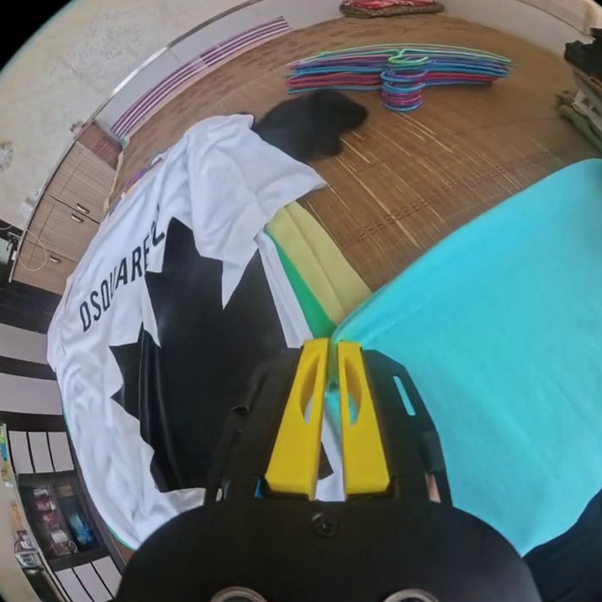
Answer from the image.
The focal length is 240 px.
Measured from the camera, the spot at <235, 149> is 29.2 centimetres away.
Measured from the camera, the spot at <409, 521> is 3.5 centimetres away.
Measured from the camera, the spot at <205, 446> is 18.8 centimetres away.
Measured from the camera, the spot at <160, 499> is 17.5 centimetres away.
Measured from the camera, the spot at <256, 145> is 31.6 centimetres away.
